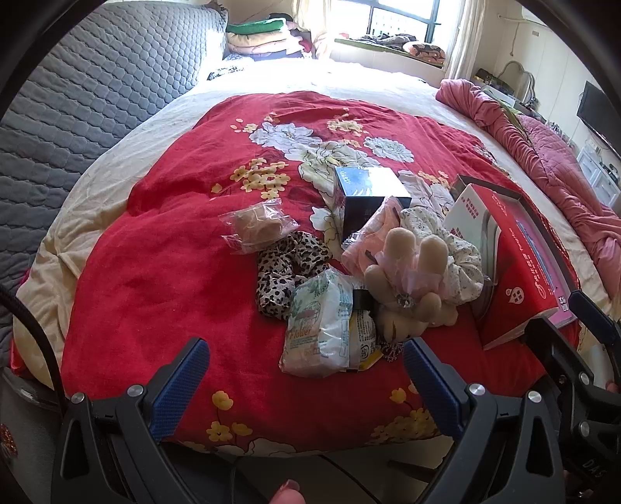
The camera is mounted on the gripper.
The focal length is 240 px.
[INFO] estimated depth of the leopard-print scrunchie seen at (287, 271): 232 mm
[INFO] pixel (124, 322) farther than the pink dress seen at (408, 279) by: 26 mm
[INFO] 3D dist the leopard-print scrunchie seen at (287, 271) to the dark blue glossy box seen at (369, 194): 114 mm
[INFO] distance from camera to the red floral bedspread seen at (163, 279): 220 mm
